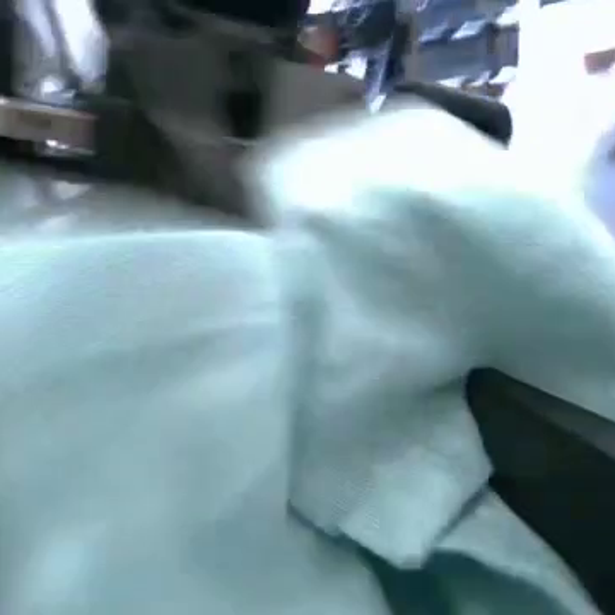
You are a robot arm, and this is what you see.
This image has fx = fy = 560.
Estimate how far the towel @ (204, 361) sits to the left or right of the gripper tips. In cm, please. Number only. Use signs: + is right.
-2.0
